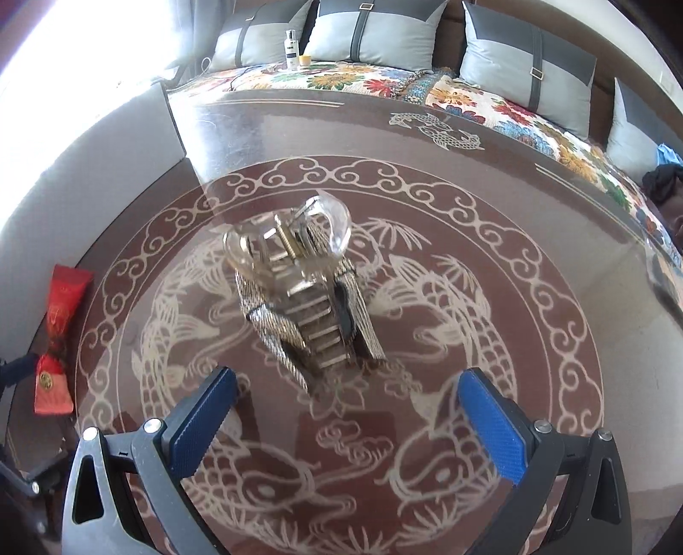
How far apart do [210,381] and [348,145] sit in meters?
0.219

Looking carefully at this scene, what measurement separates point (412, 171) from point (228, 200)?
5.75 inches

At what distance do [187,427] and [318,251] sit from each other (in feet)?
0.249

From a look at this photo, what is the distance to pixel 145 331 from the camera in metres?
0.121

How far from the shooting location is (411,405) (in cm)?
10.6

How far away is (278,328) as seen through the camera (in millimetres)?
98

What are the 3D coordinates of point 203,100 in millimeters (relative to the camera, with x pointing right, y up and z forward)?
(-284, 383, 360)

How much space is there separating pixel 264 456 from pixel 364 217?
0.145 m

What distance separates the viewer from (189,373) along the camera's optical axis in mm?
111

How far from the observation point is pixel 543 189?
0.197 meters

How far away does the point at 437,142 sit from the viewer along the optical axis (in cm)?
22.6

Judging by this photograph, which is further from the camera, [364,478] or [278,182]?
[278,182]

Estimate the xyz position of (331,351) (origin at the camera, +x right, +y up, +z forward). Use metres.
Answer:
(-0.007, -0.027, 0.119)

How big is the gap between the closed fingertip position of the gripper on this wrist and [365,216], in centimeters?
9.3

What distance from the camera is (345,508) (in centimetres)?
8.2

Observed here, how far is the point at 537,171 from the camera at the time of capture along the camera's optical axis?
216 mm

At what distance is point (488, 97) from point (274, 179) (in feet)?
2.776

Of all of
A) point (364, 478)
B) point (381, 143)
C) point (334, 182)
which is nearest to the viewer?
point (364, 478)

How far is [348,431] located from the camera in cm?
10.1

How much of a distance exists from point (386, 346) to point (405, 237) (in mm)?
70

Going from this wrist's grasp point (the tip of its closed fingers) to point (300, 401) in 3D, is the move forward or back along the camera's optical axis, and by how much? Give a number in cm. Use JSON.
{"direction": "back", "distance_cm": 2.2}

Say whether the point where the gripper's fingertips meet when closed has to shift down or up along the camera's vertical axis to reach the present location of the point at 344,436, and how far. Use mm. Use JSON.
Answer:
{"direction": "down", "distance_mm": 24}

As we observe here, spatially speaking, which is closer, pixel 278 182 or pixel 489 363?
pixel 489 363

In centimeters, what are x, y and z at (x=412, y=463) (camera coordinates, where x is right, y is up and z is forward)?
(2.8, -7.3, 9.2)

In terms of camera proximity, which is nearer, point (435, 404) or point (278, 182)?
point (435, 404)

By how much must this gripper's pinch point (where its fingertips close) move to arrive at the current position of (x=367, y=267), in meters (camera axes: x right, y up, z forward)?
(0.010, 0.050, 0.014)

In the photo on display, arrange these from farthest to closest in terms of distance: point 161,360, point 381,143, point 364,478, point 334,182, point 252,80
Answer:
point 252,80 → point 381,143 → point 334,182 → point 161,360 → point 364,478
